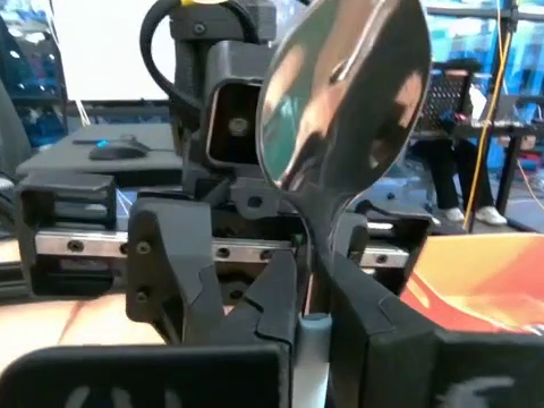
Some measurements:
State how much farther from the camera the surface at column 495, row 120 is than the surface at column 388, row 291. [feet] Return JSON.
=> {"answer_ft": 7.6}
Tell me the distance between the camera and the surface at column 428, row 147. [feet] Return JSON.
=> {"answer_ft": 9.5}
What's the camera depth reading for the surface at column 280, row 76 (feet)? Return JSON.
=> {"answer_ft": 0.3}
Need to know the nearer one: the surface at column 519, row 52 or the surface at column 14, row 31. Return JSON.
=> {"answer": "surface at column 14, row 31"}
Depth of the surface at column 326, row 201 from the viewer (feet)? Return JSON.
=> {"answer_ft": 0.3}
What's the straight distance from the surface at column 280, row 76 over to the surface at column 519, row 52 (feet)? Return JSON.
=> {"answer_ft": 16.0}
